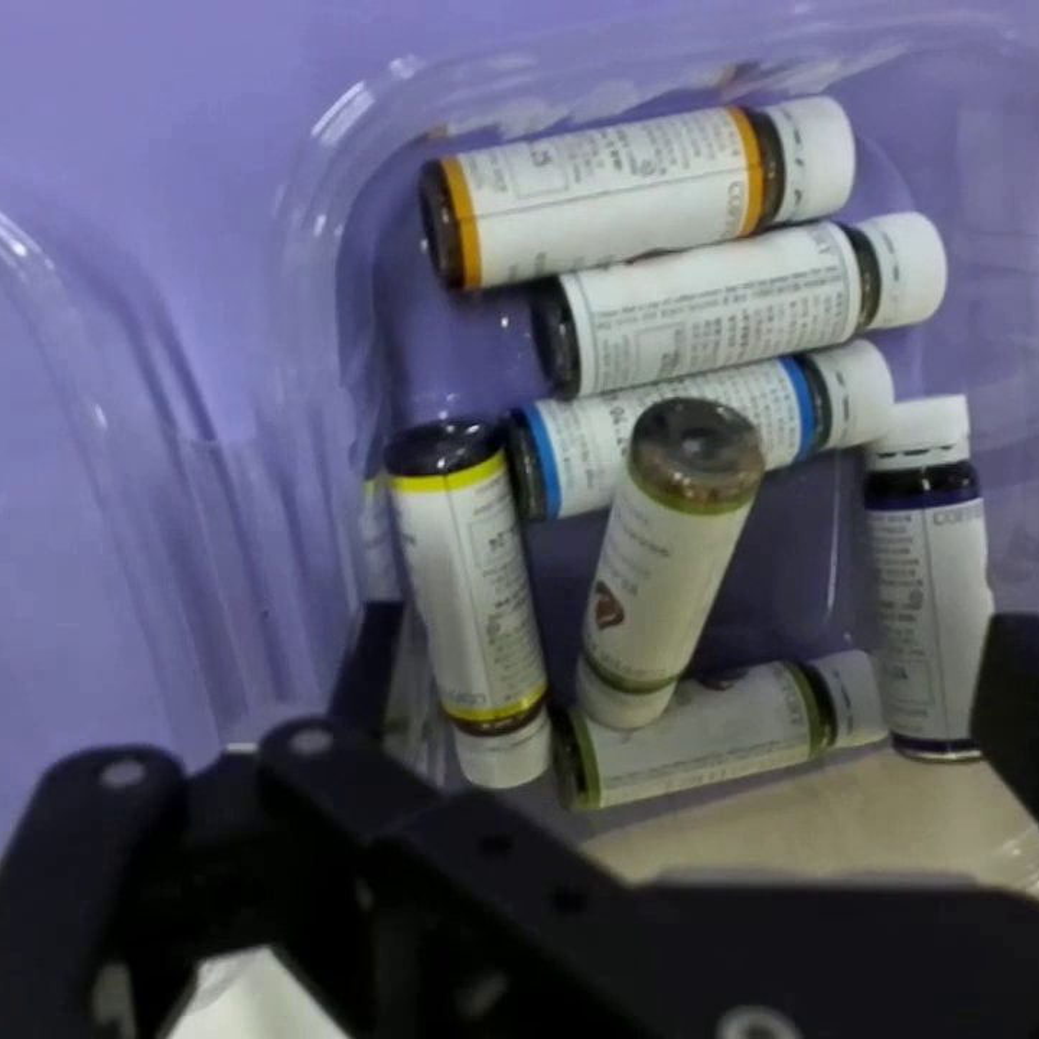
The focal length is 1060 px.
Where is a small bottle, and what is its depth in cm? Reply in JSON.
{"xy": [575, 199], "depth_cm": 18.7}
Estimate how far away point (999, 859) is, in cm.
30.1
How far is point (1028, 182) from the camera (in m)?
0.228
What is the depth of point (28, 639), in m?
0.222
